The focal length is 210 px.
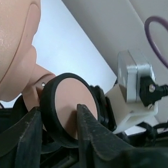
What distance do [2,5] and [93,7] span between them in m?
0.541

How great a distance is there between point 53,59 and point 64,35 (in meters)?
0.101

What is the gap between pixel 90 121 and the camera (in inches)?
4.23

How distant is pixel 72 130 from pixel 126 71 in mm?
91

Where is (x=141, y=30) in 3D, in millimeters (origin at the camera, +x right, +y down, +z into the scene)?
(162, -155, 620)

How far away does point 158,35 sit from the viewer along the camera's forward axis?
61.3cm

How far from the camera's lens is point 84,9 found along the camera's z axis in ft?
2.103

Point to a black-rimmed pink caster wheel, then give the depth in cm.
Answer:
(69,94), 15.9 cm

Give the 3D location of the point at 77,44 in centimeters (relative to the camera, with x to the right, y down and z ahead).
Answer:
(-1.8, -11.1, 58.6)

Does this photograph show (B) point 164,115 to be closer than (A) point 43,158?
No

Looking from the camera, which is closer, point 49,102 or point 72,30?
point 49,102

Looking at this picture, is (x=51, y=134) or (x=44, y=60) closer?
(x=51, y=134)

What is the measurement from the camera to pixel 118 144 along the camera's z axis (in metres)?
0.079

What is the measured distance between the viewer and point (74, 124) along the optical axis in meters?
0.149

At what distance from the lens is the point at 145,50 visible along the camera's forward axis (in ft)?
2.131

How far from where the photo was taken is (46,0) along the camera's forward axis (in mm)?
552

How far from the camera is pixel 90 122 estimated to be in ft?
0.349

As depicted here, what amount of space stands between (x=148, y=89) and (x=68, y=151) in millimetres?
98
